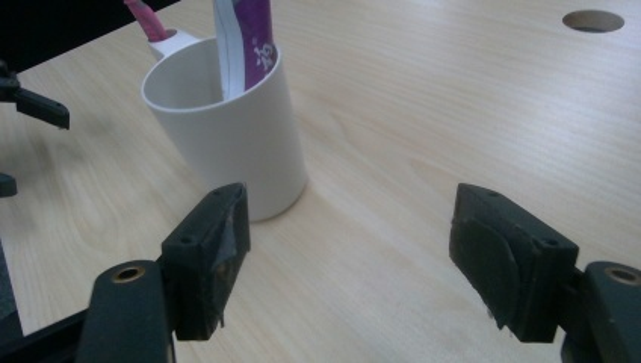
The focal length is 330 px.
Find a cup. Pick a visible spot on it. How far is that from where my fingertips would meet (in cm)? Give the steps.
Where the fingertips would meet: at (345, 200), depth ~ 11.2 cm
Cup: at (227, 136), depth ~ 16.1 cm
Ahead = object depth - fingertip depth = 16.1 - 11.2 = 4.9 cm
Right of the fingertips ~ -5.4 cm
Down from the fingertips ~ -2.8 cm
Distance = sqrt(ahead**2 + right**2 + down**2) = sqrt(4.9**2 + (-5.4)**2 + (-2.8)**2) = 7.8 cm
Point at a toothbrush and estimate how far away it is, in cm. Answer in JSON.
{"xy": [150, 21], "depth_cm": 20.1}
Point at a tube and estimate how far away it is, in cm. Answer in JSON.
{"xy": [247, 46], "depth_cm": 17.4}
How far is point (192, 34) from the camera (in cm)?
45.3
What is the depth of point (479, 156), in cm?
23.2
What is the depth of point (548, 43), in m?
0.312
